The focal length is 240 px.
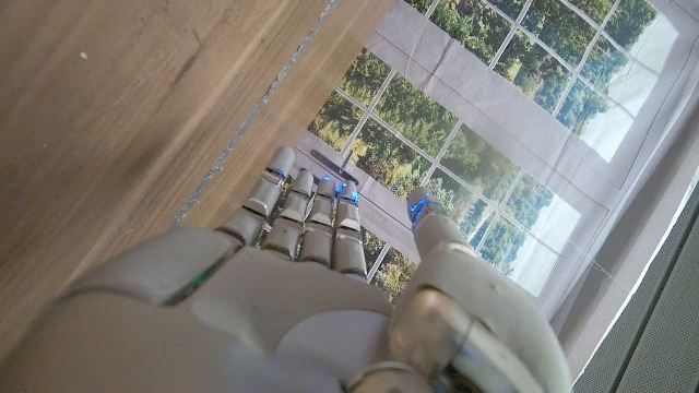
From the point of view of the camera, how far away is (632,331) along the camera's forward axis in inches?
40.36

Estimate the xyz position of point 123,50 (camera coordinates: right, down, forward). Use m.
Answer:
(-0.110, -0.069, 0.117)

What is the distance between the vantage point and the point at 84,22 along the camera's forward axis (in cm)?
9.8

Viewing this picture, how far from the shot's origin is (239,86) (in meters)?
0.219

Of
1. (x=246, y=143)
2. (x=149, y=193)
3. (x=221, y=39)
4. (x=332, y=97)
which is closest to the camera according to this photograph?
(x=221, y=39)

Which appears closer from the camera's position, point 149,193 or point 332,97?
point 149,193

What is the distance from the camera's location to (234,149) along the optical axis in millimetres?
282

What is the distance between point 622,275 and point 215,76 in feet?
2.944

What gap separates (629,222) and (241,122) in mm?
895

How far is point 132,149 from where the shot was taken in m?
0.156

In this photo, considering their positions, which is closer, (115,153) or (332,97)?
(115,153)

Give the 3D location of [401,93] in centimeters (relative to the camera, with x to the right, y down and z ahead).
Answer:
(11.0, -24.1, 56.9)

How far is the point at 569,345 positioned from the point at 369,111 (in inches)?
27.78

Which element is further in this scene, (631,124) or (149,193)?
(631,124)

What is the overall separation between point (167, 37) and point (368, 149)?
0.446 meters

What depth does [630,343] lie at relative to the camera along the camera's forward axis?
1009mm

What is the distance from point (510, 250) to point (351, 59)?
0.555 m

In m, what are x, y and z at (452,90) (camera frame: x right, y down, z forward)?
(0.235, -0.254, 0.581)

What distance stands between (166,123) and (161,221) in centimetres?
10.8

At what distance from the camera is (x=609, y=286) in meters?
0.595

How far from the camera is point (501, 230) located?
0.595 m

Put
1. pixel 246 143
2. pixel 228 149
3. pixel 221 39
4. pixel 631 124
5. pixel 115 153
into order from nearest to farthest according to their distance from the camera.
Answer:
pixel 115 153
pixel 221 39
pixel 228 149
pixel 246 143
pixel 631 124

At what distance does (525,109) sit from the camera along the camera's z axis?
1.970 ft
